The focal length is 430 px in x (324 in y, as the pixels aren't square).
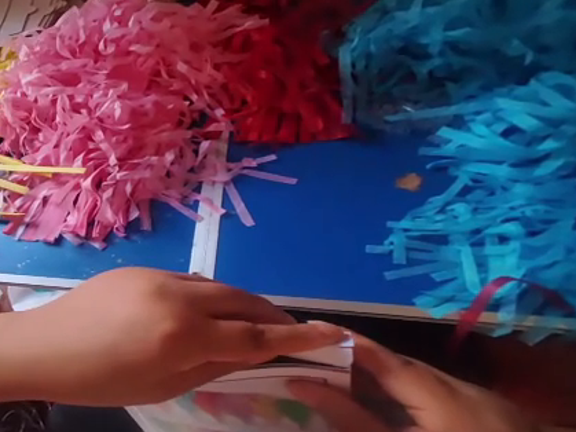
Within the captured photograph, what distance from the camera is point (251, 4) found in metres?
0.569

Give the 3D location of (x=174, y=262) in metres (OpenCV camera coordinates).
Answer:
(-0.103, 0.059, 0.403)

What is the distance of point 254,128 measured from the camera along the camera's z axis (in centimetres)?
49.4

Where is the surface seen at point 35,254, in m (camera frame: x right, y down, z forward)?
(-0.249, 0.053, 0.389)

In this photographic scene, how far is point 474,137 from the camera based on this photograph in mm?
471

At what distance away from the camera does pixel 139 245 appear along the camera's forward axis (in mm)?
408

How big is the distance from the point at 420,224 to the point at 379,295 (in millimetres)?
91

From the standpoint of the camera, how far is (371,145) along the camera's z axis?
49.2 cm

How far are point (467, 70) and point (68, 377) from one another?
493mm

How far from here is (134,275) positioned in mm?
192

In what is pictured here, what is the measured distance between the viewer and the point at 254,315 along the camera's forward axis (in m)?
0.214

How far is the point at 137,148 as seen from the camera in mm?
435

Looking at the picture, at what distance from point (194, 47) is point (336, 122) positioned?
185mm

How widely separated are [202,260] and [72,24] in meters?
0.379

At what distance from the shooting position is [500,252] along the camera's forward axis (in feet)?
1.385

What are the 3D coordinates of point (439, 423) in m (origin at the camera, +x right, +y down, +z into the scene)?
(0.057, 0.113, 0.211)
